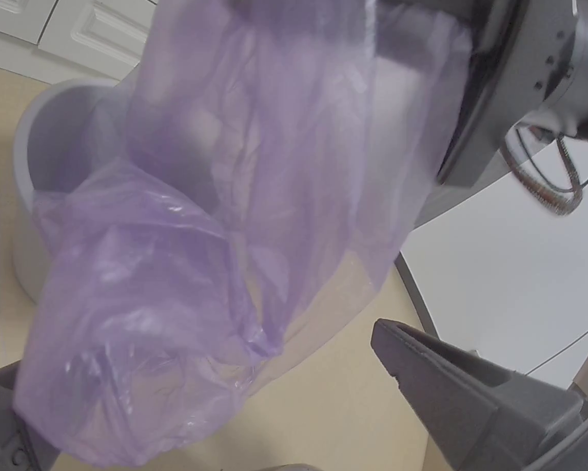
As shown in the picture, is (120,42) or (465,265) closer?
(120,42)

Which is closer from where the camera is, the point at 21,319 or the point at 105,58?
the point at 21,319

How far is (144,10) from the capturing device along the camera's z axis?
31.5 cm

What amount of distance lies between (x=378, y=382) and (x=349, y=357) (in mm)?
259

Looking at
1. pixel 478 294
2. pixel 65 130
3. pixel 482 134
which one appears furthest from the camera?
pixel 478 294

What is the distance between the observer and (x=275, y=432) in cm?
49.7

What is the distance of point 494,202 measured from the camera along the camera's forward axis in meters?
1.876

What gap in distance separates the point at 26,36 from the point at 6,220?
0.332 metres

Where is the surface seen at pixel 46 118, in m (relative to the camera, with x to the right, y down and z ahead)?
(-0.208, -0.093, 0.150)

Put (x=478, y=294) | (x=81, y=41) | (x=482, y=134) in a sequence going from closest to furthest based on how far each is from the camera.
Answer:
(x=482, y=134) → (x=81, y=41) → (x=478, y=294)

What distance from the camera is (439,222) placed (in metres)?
2.134

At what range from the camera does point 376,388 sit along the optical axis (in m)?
0.983

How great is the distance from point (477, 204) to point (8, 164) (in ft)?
8.469

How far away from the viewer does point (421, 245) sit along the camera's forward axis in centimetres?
219.5

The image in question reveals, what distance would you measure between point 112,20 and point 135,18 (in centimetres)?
4.4

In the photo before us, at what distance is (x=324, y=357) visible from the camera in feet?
2.525

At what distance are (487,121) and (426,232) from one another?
2.360m

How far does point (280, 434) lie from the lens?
1.659 ft

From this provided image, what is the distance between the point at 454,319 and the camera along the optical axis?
78.23 inches

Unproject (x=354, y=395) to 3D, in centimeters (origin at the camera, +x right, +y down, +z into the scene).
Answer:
(20.8, 52.6, 82.5)

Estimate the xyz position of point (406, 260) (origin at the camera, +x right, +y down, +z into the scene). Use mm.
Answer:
(953, 223, 2233)

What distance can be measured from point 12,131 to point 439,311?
255.4 centimetres

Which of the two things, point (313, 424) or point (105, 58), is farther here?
point (313, 424)
